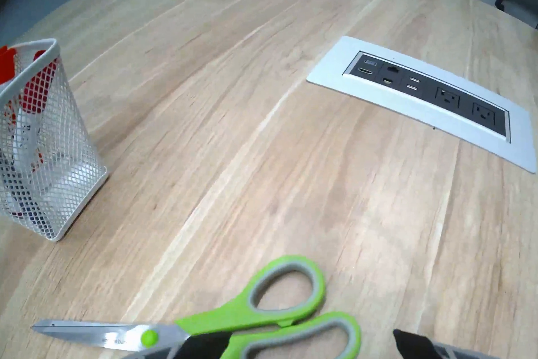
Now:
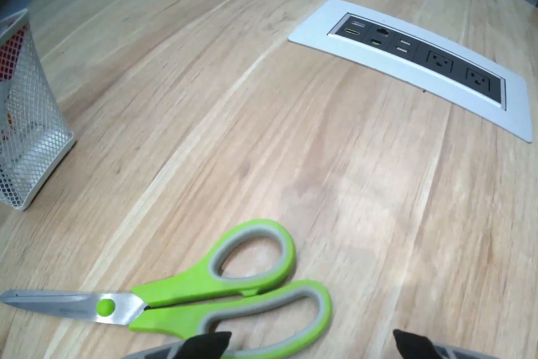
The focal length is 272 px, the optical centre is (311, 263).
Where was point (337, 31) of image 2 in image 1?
[351, 70]
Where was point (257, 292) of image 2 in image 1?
[292, 323]
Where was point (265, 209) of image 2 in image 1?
[295, 245]
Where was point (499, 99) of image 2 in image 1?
[503, 132]
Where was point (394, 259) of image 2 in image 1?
[414, 290]
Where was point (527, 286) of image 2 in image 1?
[535, 312]
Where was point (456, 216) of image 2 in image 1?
[469, 248]
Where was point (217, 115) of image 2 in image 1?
[246, 156]
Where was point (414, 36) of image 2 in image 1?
[422, 73]
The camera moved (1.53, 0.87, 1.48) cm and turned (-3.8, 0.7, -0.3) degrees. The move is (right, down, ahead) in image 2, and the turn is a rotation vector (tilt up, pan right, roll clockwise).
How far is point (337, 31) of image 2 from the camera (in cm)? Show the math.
Match in image 1: (351, 70)
Lens distortion: too large to triangulate
Depth: about 24.3 cm
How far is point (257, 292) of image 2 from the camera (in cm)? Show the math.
Match in image 1: (292, 323)
Lens distortion: small
Without the rotation = (292, 323) rotated by (3.8, -0.7, 0.3) degrees = (289, 304)
Shift in x = 289 - 257 = 32 px
Pixels from centre = 289 - 311 = -22 px
Depth = (focal length * move right - pixels from centre * move ahead) / shift = (272 * 1.53 - (-22) * 1.48) / 32 = (416.16 - (-32.56)) / 32 = 448.72 / 32 = 14.0 cm
